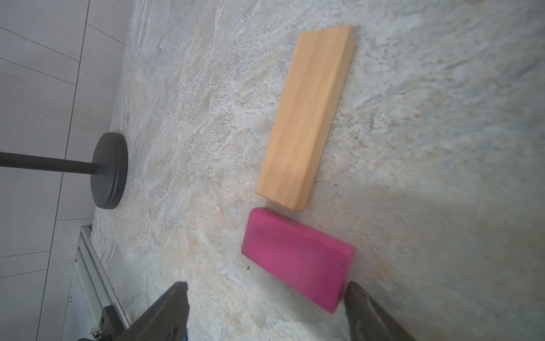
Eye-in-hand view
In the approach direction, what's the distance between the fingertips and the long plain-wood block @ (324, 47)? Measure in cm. roughly 5.6 cm
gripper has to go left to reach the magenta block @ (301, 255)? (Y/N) N
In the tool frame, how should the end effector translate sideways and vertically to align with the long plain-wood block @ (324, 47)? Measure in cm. right by 3.0 cm / up by 10.1 cm
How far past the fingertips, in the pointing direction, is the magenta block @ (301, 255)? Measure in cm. roughly 1.0 cm
